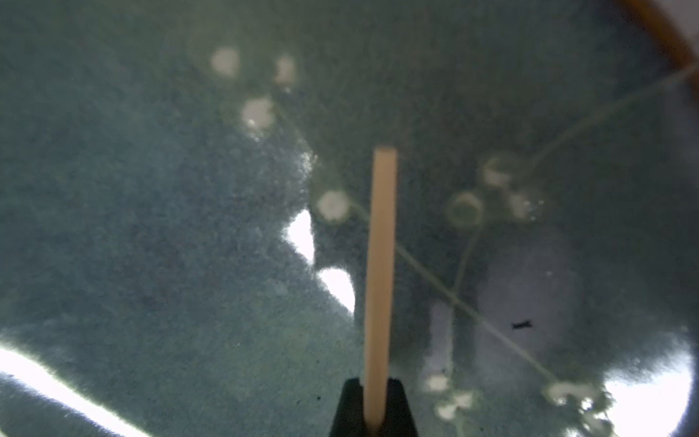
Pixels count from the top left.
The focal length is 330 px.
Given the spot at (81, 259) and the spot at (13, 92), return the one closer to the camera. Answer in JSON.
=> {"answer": "spot at (13, 92)"}
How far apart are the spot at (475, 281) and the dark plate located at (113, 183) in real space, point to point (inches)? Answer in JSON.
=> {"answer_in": 3.8}
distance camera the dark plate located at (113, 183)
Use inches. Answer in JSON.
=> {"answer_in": 3.3}
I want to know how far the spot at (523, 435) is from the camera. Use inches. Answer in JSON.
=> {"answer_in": 4.3}
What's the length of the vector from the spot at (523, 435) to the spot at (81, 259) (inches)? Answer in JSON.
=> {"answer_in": 5.7}
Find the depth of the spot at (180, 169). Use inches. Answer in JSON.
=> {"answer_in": 3.2}
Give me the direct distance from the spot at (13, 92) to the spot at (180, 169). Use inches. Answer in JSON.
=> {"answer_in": 1.2}
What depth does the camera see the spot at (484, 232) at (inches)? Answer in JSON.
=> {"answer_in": 3.2}
